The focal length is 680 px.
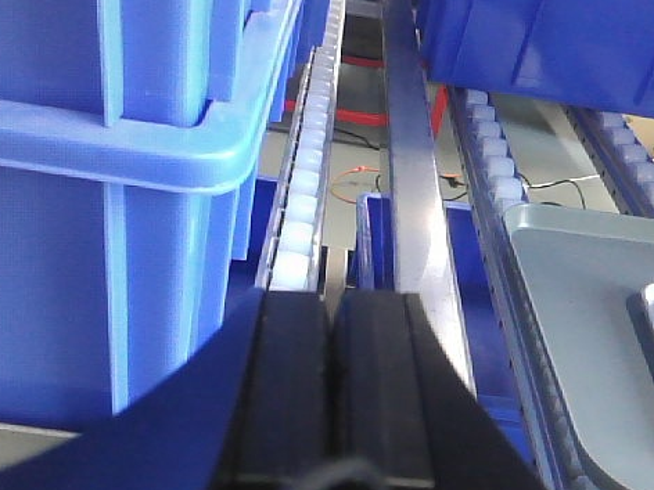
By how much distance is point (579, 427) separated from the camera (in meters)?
0.359

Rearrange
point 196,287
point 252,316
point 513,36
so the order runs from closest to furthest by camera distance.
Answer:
point 252,316 < point 196,287 < point 513,36

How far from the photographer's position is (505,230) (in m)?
0.515

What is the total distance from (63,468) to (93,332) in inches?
9.04

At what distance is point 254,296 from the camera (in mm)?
111

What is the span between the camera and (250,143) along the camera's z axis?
24.3 cm

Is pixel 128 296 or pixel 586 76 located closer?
pixel 128 296

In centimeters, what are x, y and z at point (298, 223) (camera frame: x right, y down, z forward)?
(-2.0, -1.5, 47.5)

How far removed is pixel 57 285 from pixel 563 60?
0.583 metres

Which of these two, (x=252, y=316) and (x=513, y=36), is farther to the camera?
(x=513, y=36)

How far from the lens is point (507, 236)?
0.511 metres

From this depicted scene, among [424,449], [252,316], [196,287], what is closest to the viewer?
[424,449]

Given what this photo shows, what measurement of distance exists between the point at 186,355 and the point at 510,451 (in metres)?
0.245

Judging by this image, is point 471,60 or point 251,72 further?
point 471,60

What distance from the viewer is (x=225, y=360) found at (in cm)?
9.4

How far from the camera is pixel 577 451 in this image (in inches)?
13.68

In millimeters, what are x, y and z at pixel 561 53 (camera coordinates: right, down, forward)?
(238, -195, 686)

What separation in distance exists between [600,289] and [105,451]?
44.9 centimetres

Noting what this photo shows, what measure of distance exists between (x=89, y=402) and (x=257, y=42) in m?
0.183

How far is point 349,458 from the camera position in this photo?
3.10 inches

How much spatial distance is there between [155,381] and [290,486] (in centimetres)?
24.9

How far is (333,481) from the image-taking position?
3.03 inches

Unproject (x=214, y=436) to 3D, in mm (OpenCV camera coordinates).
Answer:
(-12, 21, 76)
